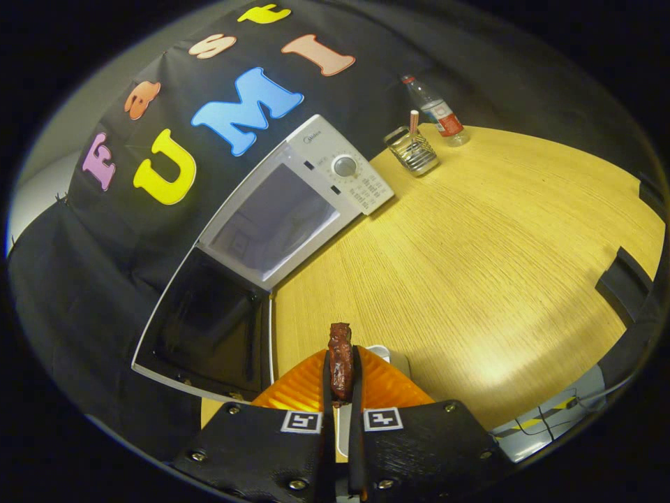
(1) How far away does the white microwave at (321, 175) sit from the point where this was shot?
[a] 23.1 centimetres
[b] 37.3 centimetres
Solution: b
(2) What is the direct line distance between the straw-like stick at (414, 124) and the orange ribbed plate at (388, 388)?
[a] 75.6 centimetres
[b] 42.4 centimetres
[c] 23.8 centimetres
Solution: b
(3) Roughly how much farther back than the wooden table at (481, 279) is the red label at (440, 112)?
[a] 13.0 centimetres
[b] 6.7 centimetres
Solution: a
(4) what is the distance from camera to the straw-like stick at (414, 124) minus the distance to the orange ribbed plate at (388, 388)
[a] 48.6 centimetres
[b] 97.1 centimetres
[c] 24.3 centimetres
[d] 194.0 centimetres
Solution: c
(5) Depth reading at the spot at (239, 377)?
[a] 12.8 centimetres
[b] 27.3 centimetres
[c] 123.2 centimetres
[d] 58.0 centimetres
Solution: b
